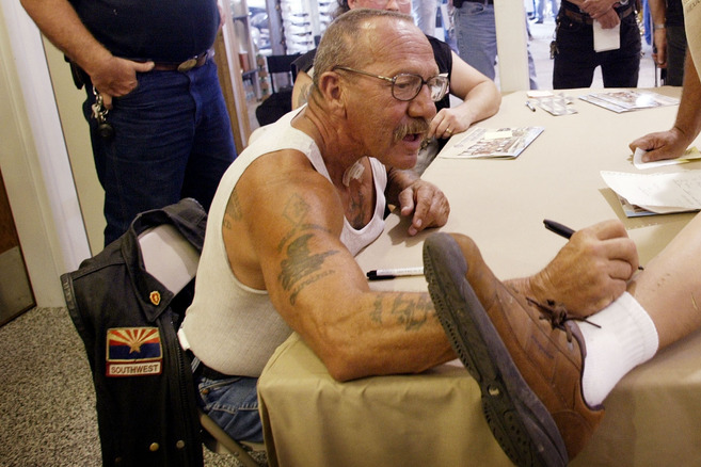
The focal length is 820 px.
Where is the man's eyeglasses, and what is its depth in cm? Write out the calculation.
Pixel: (410, 84)
Opposite edges: (333, 68), (447, 91)
Size in pixels = √((447 - 333)² + (91 - 68)²) = 116 px
True size ≈ 15.7 cm
Depth = focal length · true size / size in pixels = 820 · 15.7 / 116 = 111.0 cm
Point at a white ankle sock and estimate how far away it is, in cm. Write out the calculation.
Pixel: (616, 345)
Opposite edges: (587, 403), (637, 302)
Size in pixels = √((637 - 587)² + (403 - 302)²) = 113 px
True size ≈ 11.7 cm
Depth = focal length · true size / size in pixels = 820 · 11.7 / 113 = 84.9 cm
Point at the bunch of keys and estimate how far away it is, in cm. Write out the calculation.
Pixel: (101, 117)
Opposite edges: (94, 87), (107, 139)
Size in pixels = √((107 - 94)² + (139 - 87)²) = 54 px
True size ≈ 10.4 cm
Depth = focal length · true size / size in pixels = 820 · 10.4 / 54 = 157.9 cm
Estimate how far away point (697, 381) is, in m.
0.820
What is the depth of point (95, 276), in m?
1.047
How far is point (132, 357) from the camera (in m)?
1.050
